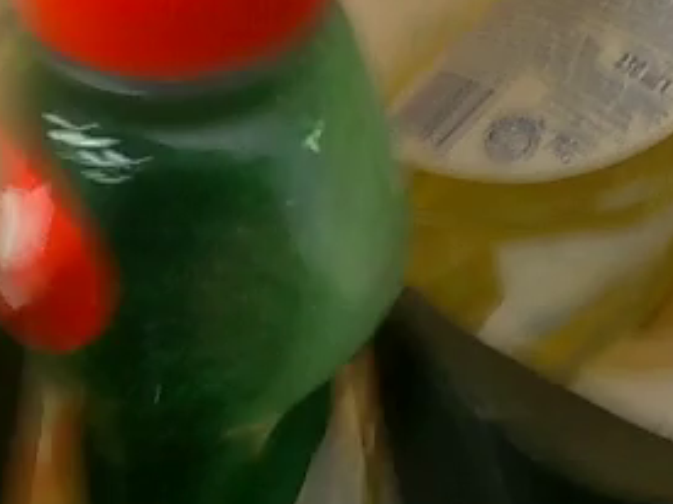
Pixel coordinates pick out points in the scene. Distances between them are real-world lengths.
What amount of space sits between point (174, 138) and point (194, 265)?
16mm

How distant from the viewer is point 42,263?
4.28 inches

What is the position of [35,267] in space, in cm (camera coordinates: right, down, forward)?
(-3.5, 0.2, 10.9)

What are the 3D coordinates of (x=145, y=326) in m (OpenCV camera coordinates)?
(-0.023, 0.009, 0.114)

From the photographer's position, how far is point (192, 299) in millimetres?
114

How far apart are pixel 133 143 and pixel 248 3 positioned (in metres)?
0.020

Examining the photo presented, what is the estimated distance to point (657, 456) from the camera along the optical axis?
0.084 meters

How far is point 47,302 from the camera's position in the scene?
11.0 cm

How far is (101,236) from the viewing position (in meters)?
0.108

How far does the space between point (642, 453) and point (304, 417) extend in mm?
56

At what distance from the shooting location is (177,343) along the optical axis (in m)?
0.116

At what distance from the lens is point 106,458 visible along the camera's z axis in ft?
0.410

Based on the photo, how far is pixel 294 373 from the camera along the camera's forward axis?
0.403 feet

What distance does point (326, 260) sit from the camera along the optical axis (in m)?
0.118

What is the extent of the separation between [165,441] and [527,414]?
47 mm

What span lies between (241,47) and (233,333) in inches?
1.37

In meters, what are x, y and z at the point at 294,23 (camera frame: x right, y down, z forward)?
(-0.005, -0.026, 0.106)

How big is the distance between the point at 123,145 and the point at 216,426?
0.130 feet
